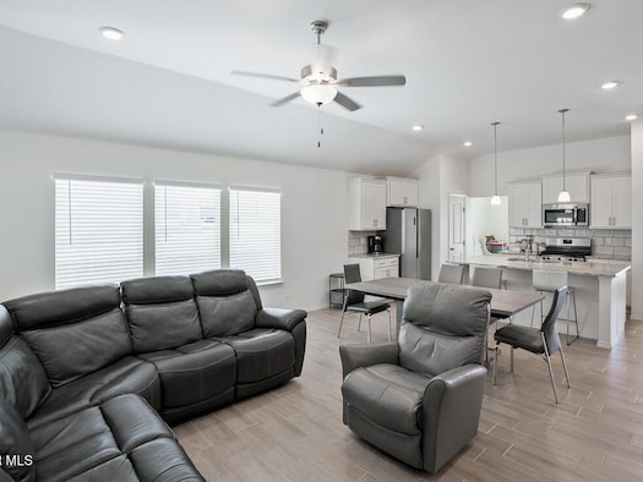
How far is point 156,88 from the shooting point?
3.91 metres

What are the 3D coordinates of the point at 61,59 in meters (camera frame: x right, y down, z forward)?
(-2.23, -1.57, 3.35)

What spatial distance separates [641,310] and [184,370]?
6289 millimetres

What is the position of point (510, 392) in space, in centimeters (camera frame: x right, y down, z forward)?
(169, 135, 320)

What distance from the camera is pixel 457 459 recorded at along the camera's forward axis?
230 cm

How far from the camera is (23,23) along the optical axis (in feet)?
9.64

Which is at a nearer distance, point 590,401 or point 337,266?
point 590,401

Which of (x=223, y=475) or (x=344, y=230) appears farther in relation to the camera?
(x=344, y=230)

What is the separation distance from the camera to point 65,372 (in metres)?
2.66

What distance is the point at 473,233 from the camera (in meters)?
8.85

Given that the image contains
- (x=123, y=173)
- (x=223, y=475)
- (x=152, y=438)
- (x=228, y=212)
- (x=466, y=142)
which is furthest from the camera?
(x=466, y=142)

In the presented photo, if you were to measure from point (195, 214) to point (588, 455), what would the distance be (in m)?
4.94

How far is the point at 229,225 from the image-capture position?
566 centimetres

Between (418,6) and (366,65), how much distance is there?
1.00 metres

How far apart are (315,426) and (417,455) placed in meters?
0.90

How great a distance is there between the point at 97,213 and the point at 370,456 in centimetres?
404

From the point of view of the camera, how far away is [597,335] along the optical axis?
176 inches

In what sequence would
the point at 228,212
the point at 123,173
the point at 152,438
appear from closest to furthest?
the point at 152,438 < the point at 123,173 < the point at 228,212

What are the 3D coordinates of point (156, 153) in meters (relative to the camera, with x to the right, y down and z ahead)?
(-2.13, -1.14, 4.96)

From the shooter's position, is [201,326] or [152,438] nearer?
[152,438]

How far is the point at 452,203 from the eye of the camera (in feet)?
25.0

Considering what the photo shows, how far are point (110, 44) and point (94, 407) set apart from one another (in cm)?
284

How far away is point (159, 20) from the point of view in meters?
2.78
